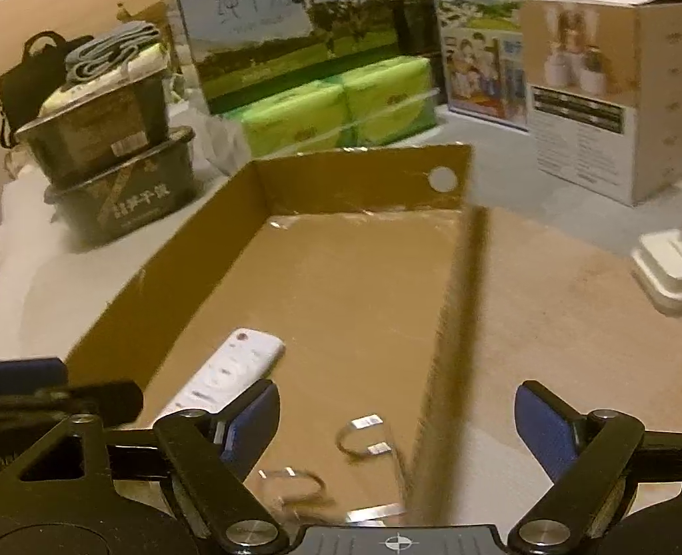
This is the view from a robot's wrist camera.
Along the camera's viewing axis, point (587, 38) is 342 millimeters out.
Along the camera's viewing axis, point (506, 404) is 254 millimeters out.
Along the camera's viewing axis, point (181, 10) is 483 millimeters out.
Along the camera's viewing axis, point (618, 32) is 312 millimeters out.
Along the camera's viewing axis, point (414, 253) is 391 millimeters out.
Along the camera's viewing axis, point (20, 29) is 1169 millimeters out.
